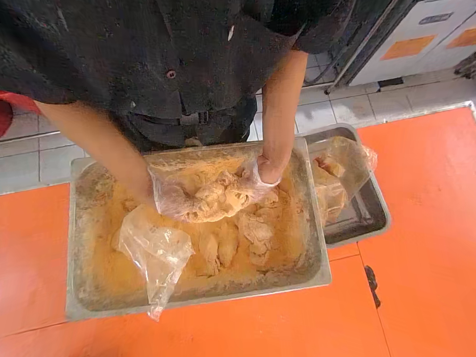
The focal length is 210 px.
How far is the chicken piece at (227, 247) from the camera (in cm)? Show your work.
Endpoints: (229, 221), (227, 267)
Actual span: about 11.9 cm
Apparent span = sqrt((229 - 227)^2 + (267 - 221)^2) = 46 px
Distance = focal length * actual span / apparent span = 210 * 11.9 / 46 = 54.3 cm
